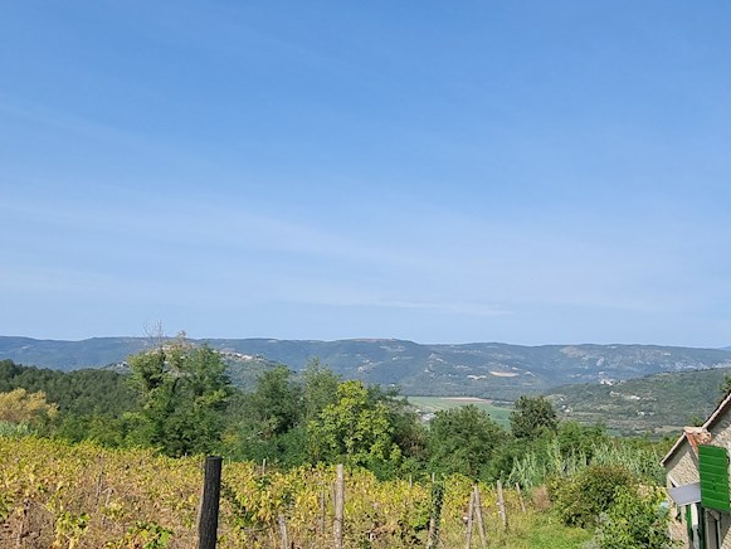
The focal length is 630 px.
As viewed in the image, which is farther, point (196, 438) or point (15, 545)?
point (196, 438)

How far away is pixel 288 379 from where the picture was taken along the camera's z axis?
40174 mm

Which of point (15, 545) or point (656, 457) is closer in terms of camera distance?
point (15, 545)

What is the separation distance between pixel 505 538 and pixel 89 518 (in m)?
14.4

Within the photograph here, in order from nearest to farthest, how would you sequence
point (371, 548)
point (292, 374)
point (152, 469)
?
1. point (371, 548)
2. point (152, 469)
3. point (292, 374)

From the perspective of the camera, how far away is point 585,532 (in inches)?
892

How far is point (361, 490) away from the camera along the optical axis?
620 inches

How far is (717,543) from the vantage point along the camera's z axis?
1360cm

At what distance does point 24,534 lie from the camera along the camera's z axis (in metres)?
6.47

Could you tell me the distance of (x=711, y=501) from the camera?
41.8 feet

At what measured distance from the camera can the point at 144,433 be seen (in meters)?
28.7

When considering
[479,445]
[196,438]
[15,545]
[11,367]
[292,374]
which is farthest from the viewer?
[11,367]

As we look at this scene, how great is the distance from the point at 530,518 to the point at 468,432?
12740 millimetres

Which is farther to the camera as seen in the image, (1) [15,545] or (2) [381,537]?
(2) [381,537]

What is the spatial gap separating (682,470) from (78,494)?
15071mm

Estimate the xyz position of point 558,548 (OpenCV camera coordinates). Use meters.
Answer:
(5.38, 7.75, 18.45)

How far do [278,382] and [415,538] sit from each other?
24656 mm

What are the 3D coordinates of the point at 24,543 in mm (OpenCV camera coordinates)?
(-3700, 2900, 6767)

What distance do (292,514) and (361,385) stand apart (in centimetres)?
2002

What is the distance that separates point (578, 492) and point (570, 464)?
314 inches

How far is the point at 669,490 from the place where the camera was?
17368 millimetres

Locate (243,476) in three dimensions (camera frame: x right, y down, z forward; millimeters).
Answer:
(-2924, 4752, 14931)

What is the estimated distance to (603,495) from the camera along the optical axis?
2385 centimetres
